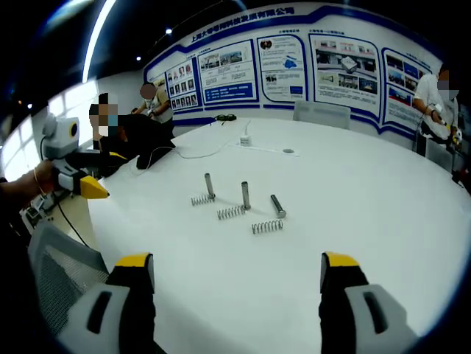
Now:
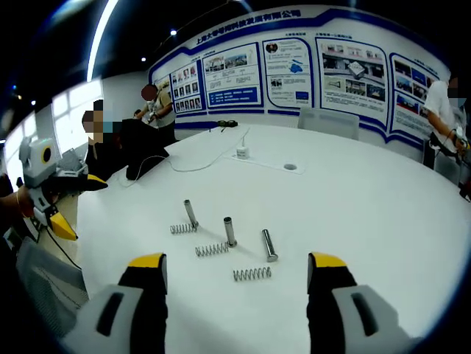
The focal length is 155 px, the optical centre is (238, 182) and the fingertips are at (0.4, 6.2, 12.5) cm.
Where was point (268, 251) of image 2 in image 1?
[277, 211]
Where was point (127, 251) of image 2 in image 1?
[150, 226]
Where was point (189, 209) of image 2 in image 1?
[208, 181]
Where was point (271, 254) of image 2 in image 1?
[281, 211]
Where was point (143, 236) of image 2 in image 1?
[164, 211]
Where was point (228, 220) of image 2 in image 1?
[245, 183]
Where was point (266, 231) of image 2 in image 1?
[273, 196]
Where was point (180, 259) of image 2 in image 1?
[203, 223]
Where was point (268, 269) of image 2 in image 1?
[280, 221]
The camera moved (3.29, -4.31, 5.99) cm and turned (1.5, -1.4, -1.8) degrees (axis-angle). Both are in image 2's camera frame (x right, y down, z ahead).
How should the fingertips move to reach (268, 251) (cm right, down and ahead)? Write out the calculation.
Match in image 1: (277, 211)
Lens distortion: too large to triangulate
Estimated depth ≈ 21.2 cm
Right of the camera ≈ 4.5 cm
Down from the camera ≈ 10.4 cm
From the fingertips = (right, down, depth) − fingertips = (4.5, 10.4, 21.2) − (0.4, 6.2, 12.5) = (4.1, 4.2, 8.7) cm
Is that point where the fingertips would close? no
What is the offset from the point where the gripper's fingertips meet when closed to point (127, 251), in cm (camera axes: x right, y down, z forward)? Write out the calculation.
Match in image 1: (150, 226)
Lens distortion: too large to triangulate
Estimated depth ≈ 22.2 cm
Right of the camera ≈ -21.5 cm
Down from the camera ≈ 13.4 cm
From the fingertips = (right, down, depth) − fingertips = (-21.5, 13.4, 22.2) − (0.4, 6.2, 12.5) = (-21.9, 7.2, 9.7) cm
Is that point where the fingertips would close? no
